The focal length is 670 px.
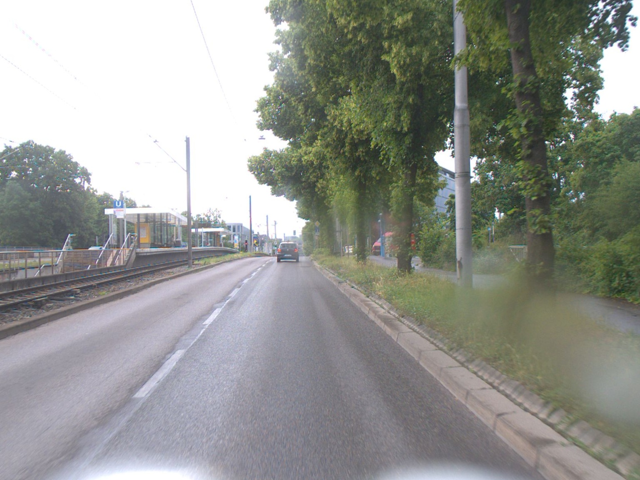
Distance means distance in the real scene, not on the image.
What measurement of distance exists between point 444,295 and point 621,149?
3686 cm

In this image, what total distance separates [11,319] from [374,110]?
11407 millimetres

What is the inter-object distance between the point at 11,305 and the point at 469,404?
44.7 ft

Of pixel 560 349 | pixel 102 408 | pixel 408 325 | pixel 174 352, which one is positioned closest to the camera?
pixel 102 408

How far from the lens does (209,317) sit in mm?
13796

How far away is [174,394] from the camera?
22.6 ft

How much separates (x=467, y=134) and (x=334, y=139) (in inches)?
510

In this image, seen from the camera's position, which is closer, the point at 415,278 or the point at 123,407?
the point at 123,407

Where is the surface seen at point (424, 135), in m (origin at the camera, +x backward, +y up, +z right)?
(-19.11, 2.82, 2.96)

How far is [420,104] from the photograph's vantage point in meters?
18.4

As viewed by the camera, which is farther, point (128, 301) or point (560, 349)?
point (128, 301)

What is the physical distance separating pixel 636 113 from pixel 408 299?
38128 mm

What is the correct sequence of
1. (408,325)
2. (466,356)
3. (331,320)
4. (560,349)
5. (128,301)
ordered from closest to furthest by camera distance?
(560,349), (466,356), (408,325), (331,320), (128,301)

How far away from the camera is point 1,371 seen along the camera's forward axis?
325 inches

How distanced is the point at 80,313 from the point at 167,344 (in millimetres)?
5169

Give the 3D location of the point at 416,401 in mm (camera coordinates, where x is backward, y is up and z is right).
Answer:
(-6769, -1542, 962)

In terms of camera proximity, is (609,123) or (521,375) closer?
(521,375)

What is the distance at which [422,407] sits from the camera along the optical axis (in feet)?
21.6

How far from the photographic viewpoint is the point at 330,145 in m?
30.4

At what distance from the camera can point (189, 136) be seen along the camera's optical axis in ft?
130

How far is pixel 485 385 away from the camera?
6680mm

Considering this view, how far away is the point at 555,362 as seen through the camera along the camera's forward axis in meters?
6.69

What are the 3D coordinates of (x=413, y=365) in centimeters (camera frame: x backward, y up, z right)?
(-859, -152, 119)
